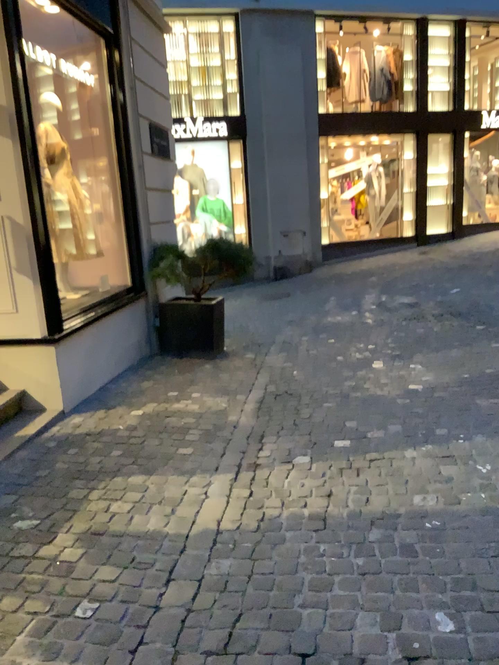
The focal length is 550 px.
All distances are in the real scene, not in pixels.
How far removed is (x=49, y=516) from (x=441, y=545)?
1759 millimetres

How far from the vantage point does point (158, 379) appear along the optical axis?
4.91 meters

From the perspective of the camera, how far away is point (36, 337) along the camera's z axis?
4.05 metres

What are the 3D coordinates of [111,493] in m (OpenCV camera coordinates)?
(-0.70, 0.87, 2.85)

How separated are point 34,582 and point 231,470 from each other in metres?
1.24

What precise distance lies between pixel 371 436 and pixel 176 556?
1507 millimetres

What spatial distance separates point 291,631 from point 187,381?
3.15 meters

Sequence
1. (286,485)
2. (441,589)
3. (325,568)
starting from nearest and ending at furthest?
(441,589)
(325,568)
(286,485)

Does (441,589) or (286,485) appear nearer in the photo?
(441,589)

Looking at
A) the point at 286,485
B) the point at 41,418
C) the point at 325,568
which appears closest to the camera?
the point at 325,568

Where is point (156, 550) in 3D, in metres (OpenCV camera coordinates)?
(-0.39, 0.96, 2.36)

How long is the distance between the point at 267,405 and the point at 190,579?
210 centimetres

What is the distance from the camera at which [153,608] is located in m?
2.01

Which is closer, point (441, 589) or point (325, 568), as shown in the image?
point (441, 589)

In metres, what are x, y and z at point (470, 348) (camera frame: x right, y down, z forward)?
(1.98, 0.20, 4.95)

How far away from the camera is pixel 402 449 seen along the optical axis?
3109 mm

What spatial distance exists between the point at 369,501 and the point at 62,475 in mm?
1663

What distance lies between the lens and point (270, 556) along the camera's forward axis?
2.26 m

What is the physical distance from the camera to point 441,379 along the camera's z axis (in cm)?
423

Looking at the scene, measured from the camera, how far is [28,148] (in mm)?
3820

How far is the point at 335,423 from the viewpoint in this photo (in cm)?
366

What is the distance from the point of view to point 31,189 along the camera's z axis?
3.86 metres

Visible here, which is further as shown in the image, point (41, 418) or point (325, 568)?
point (41, 418)
